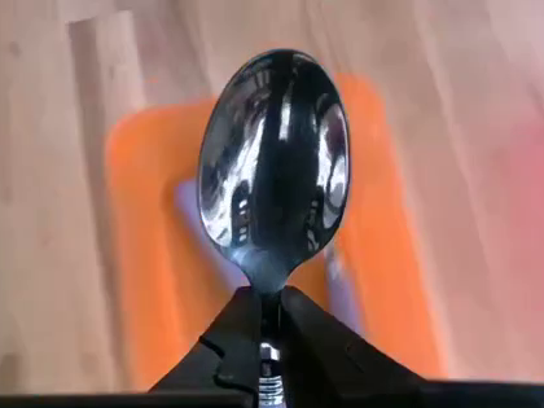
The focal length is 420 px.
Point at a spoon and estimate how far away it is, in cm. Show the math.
Pixel: (273, 176)
Edge pixels: (273, 51), (273, 341)
Size in pixels = 341 - 51 = 290 px
True size ≈ 6.4 cm
Depth = focal length * true size / size in pixels = 420 * 6.4 / 290 = 9.3 cm
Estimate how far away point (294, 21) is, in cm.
26.5
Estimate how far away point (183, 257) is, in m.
0.249
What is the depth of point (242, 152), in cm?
9.6
